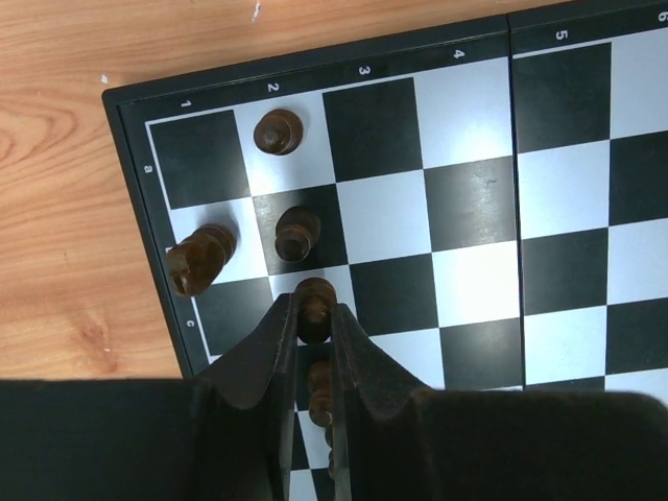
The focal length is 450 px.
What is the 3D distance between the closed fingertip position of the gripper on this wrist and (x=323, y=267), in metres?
0.03

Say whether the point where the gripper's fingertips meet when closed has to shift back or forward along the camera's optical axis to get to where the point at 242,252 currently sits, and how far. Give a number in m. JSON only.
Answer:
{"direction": "forward", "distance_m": 0.024}

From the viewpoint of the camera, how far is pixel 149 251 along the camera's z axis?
17.4 centimetres

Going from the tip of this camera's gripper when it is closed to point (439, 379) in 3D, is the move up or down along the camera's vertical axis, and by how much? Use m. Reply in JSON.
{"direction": "down", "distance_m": 0.033}

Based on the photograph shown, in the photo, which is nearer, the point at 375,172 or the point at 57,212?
the point at 375,172

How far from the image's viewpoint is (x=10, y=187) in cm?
18.3

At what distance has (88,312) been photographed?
0.654ft

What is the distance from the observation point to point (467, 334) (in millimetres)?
181

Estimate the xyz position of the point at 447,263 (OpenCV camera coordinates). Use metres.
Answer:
(0.043, 0.005, 0.173)

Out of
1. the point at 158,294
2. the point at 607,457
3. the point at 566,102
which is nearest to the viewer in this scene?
the point at 607,457

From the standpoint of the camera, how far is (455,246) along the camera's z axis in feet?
0.56

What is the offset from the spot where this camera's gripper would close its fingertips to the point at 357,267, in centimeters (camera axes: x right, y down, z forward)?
(1.5, -1.3, 2.5)

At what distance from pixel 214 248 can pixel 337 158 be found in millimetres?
54

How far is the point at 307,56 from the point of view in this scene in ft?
0.50

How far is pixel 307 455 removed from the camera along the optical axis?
0.20 meters

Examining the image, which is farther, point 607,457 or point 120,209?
point 120,209

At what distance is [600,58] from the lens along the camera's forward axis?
151 mm

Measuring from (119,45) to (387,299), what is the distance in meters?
0.14

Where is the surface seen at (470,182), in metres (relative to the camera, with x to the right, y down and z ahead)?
(0.049, -0.024, 0.164)

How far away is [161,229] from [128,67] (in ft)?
0.21

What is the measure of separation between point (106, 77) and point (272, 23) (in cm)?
6.8

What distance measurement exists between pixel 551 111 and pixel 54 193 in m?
0.20

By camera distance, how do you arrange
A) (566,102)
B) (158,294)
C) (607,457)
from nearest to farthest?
(607,457) < (566,102) < (158,294)

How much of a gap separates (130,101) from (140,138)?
0.042 ft

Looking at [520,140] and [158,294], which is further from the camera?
[158,294]

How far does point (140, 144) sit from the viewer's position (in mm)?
161

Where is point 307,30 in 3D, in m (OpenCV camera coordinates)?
(-0.010, -0.080, 0.165)
